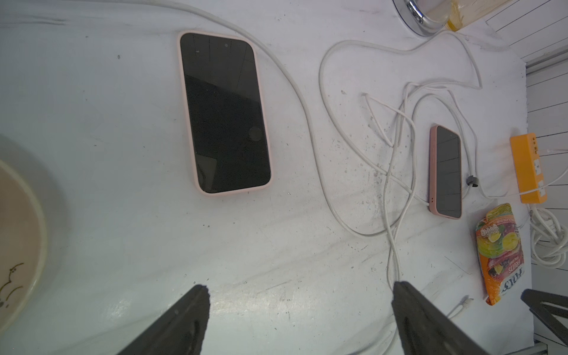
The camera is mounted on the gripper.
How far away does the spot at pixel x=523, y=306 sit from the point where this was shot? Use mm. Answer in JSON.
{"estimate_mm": 456}
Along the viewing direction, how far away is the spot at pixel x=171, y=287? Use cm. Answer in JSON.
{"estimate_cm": 17.4}
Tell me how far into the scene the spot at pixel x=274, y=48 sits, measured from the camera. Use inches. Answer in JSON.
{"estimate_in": 9.2}
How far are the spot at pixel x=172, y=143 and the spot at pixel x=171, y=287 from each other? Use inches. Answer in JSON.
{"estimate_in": 4.7}
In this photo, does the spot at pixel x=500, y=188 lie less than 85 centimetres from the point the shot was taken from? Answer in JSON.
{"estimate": true}
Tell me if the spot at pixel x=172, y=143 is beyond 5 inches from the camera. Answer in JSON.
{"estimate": true}
